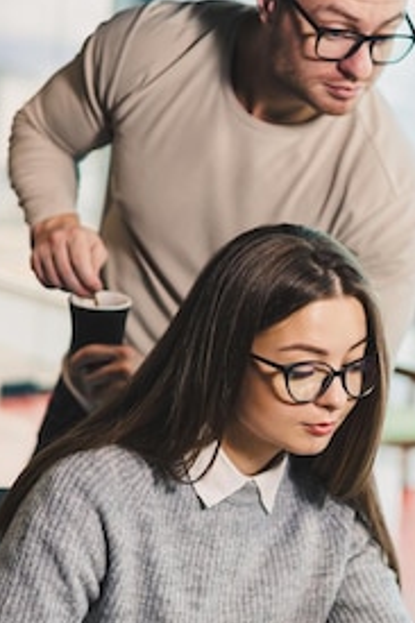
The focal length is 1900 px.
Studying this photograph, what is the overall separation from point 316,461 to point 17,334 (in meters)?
6.36

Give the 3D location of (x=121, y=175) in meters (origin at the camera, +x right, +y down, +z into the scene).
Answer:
(-0.12, -0.20, 2.73)

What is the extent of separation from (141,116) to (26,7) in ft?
18.8

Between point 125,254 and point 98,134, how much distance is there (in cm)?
20

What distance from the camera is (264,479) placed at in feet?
6.58

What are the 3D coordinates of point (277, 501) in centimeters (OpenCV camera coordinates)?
(8, 20, 203)

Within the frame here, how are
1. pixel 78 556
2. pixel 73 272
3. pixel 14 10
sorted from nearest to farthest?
pixel 78 556, pixel 73 272, pixel 14 10

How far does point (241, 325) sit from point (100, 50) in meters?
0.94

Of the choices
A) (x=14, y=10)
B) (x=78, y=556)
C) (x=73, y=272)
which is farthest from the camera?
(x=14, y=10)

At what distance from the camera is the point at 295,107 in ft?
8.53

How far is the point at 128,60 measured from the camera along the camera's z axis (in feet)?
8.93

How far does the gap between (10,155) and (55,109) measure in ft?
0.31

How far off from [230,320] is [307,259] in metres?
0.10

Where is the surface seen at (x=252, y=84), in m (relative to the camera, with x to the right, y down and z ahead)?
(0.06, -0.31, 2.63)

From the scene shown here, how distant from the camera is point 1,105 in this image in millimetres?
8521

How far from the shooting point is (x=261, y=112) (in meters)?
2.63

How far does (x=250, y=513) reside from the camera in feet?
6.55

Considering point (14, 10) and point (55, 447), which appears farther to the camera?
point (14, 10)

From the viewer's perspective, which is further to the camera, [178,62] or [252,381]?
[178,62]

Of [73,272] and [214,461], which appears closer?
[214,461]

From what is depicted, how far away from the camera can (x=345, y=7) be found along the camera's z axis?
2.33 meters

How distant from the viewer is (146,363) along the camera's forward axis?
6.52 ft

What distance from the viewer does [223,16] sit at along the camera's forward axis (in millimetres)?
2712
